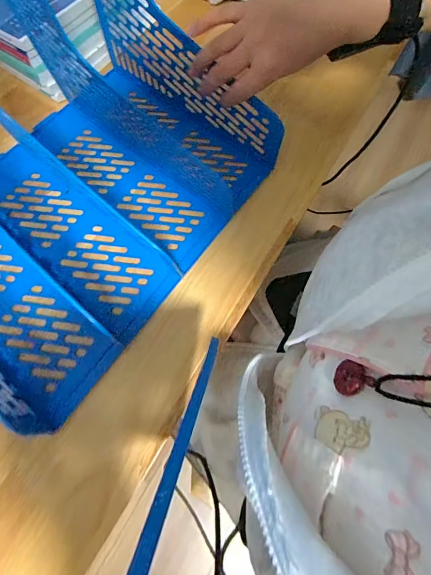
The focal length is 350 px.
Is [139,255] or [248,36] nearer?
[248,36]

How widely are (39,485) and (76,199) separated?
246mm

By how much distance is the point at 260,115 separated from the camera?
0.314 metres

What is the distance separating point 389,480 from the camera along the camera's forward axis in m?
0.198

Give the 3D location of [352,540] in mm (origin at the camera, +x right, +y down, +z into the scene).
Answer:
(59, 102, 202)

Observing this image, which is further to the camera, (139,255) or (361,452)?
(139,255)

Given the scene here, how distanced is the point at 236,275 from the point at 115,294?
120mm

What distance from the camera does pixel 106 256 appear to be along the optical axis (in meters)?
0.363

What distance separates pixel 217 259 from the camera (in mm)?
367

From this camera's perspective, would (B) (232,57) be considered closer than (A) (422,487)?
No

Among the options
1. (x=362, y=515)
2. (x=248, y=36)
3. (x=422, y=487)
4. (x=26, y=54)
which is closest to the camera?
(x=422, y=487)

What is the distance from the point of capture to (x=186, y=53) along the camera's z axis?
0.297 m

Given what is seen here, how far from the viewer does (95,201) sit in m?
0.371

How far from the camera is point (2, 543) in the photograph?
1.055 ft

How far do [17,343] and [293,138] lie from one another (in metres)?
0.346

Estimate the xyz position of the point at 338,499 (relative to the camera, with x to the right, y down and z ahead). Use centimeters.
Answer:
(5.7, 9.3, 21.4)

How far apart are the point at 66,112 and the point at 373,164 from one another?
1.129 metres

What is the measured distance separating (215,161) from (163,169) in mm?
61

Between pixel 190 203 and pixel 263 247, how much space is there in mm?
91

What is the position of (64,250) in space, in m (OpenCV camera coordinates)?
(-0.157, -0.045, 0.361)

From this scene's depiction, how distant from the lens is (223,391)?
0.434m

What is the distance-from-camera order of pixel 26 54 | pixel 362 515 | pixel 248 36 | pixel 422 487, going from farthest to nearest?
pixel 26 54 → pixel 248 36 → pixel 362 515 → pixel 422 487

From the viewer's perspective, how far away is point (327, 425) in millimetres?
235
